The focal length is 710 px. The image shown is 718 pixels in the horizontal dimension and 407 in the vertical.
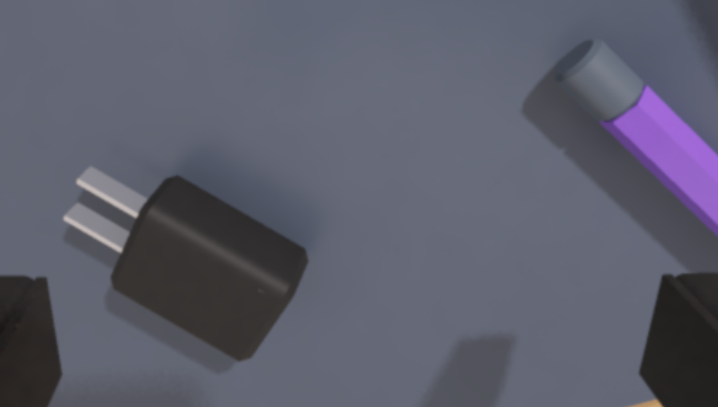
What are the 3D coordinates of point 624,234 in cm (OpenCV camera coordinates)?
(5.6, 0.6, 15.7)

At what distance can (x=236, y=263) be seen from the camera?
15.8 cm

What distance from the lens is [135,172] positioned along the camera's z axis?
0.17 m

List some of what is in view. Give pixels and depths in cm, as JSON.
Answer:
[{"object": "plug", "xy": [196, 260], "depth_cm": 15.8}]

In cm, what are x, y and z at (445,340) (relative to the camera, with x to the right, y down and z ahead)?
(2.1, 3.4, 18.2)

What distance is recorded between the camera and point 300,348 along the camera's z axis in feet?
0.63

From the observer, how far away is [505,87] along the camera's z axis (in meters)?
0.14

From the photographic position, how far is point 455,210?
0.529ft

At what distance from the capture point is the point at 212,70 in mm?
154

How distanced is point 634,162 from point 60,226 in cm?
14.3

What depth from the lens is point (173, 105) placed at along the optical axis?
0.16 metres

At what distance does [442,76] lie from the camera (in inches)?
5.73
